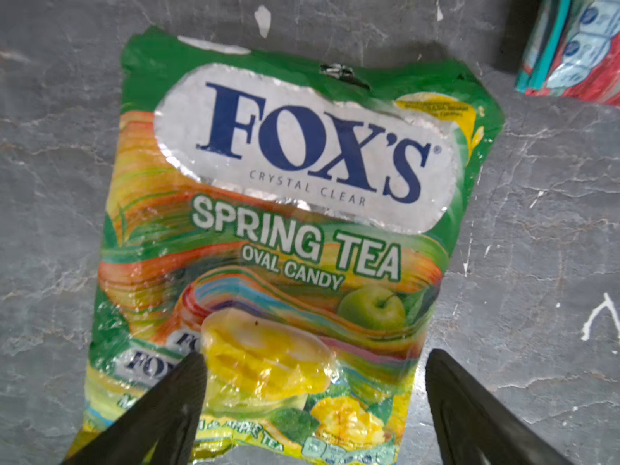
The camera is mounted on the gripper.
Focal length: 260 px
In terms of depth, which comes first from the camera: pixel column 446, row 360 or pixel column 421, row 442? pixel column 446, row 360
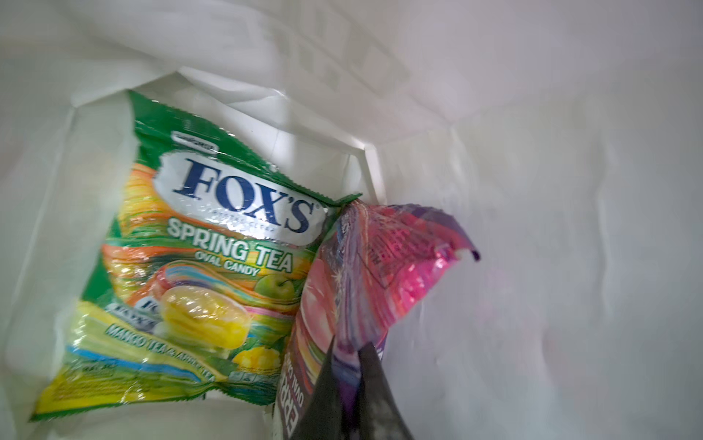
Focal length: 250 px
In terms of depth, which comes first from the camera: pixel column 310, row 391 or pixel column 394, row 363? pixel column 310, row 391
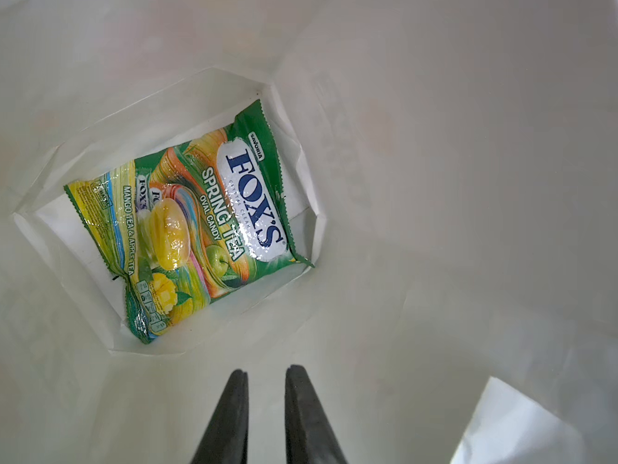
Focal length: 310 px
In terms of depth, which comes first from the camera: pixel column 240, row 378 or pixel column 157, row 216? pixel column 240, row 378
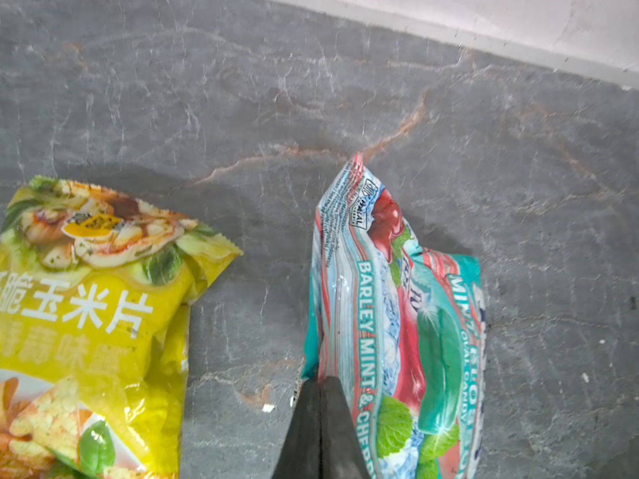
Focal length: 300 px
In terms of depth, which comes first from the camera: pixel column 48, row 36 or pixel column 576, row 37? pixel column 48, row 36
